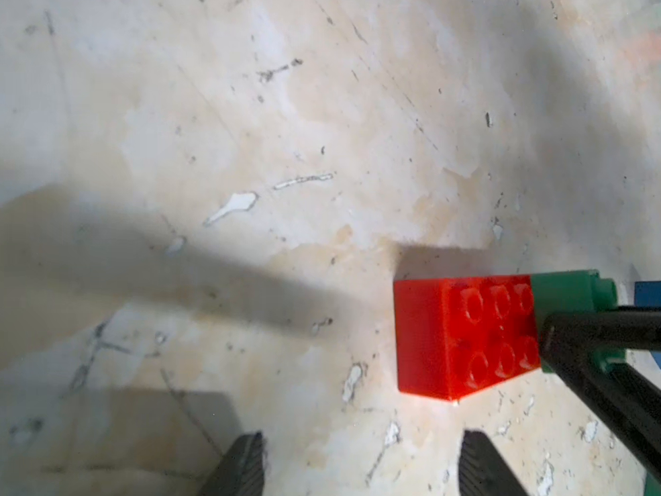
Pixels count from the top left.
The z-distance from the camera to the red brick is 5.0 inches.
